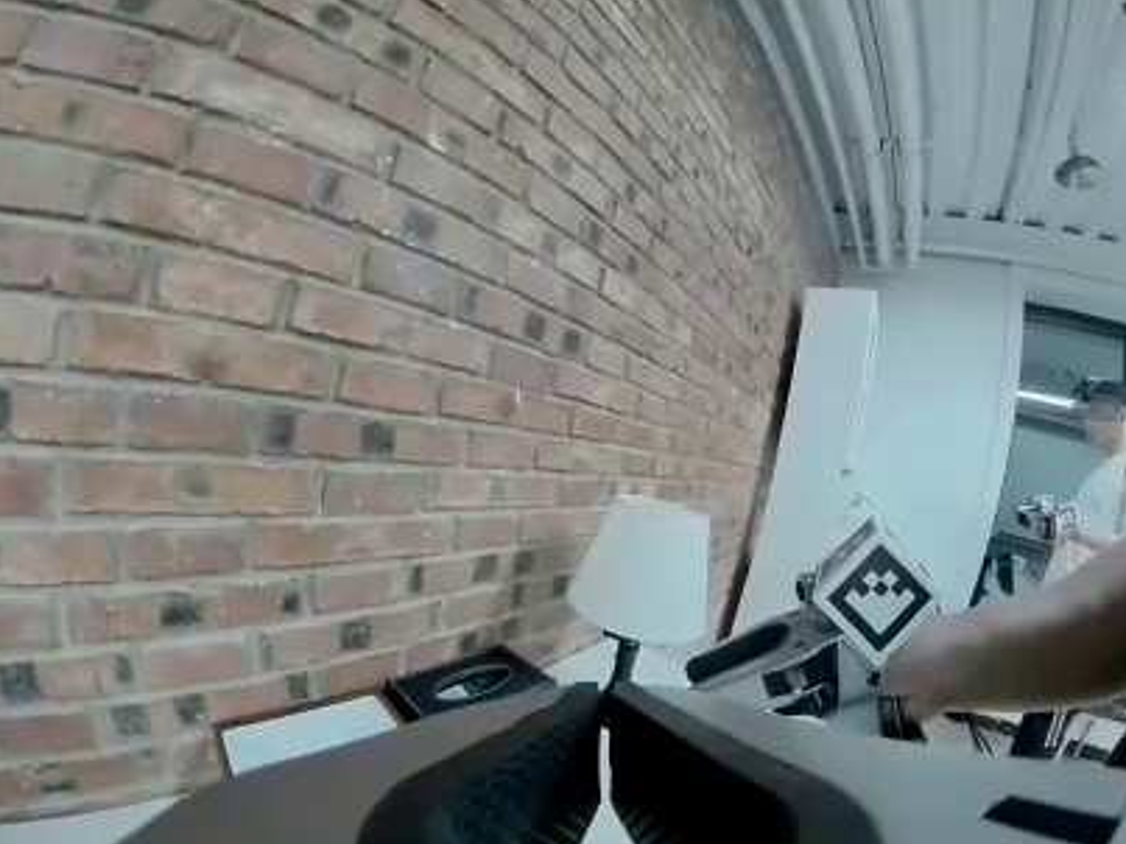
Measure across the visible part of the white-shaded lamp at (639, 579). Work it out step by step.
Physical size ~ 20.9 cm
Edge pixels: (639, 496), (639, 646)
Size in pixels = 646 - 496 = 150 px
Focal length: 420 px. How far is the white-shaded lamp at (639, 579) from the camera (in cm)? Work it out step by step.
Depth = focal length * physical size / size in pixels = 420 * 20.9 / 150 = 58.5 cm
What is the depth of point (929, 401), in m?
2.07
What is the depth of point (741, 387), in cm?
127.7
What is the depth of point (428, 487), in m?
0.50
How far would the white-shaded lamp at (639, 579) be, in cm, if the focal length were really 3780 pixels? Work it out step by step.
Depth = focal length * physical size / size in pixels = 3780 * 20.9 / 150 = 526.7 cm
